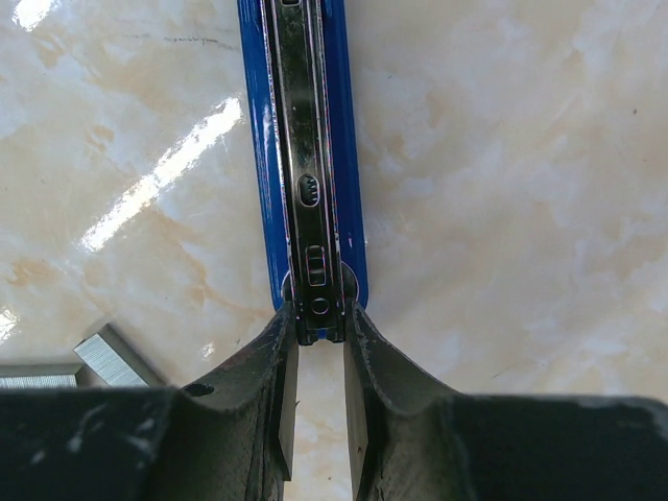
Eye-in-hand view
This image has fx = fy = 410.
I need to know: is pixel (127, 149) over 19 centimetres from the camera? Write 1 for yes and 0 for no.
0
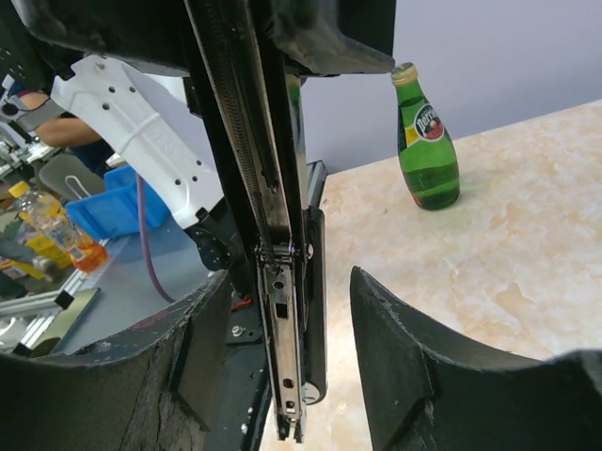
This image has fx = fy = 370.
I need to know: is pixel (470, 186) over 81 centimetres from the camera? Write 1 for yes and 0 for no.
0
